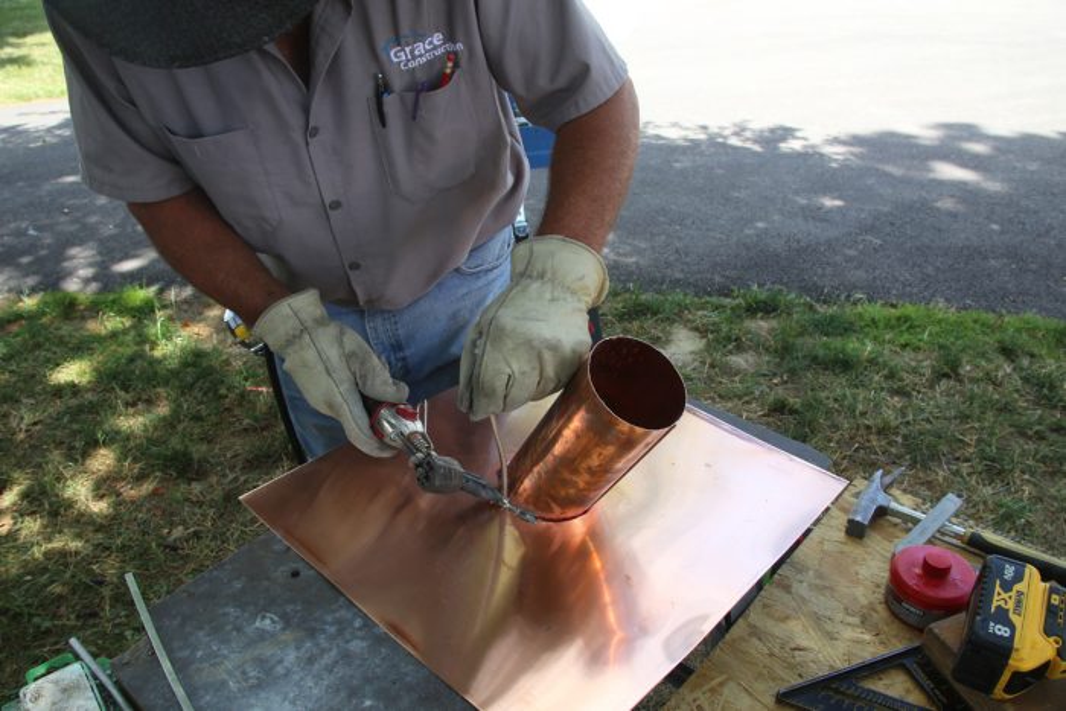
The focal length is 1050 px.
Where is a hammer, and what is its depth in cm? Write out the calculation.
Pixel: (954, 532)
Edges: (858, 498), (1065, 570)
Span in pixels = √((1065 - 858)² + (570 - 498)²) = 219 px
Actual span ≈ 23.7 cm
Distance = focal length · actual span / span in pixels = 1050 · 23.7 / 219 = 113.6 cm
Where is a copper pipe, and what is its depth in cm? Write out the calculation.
Pixel: (597, 428)
Edges: (527, 507), (663, 355)
Span in pixels = √((663 - 527)² + (507 - 355)²) = 204 px
Actual span ≈ 19.4 cm
Distance = focal length · actual span / span in pixels = 1050 · 19.4 / 204 = 99.9 cm
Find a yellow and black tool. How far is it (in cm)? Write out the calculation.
Pixel: (1011, 631)
Edges: (998, 698), (1025, 564)
Span in pixels = √((1025 - 998)² + (698 - 564)²) = 137 px
Actual span ≈ 11.9 cm
Distance = focal length · actual span / span in pixels = 1050 · 11.9 / 137 = 91.2 cm
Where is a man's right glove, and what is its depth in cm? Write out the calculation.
Pixel: (329, 364)
Edges: (276, 302), (395, 452)
Span in pixels = √((395 - 276)² + (452 - 302)²) = 191 px
Actual span ≈ 20.5 cm
Distance = focal length · actual span / span in pixels = 1050 · 20.5 / 191 = 112.7 cm
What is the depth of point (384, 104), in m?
1.151
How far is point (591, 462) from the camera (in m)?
0.956
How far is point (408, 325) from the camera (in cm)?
132.6
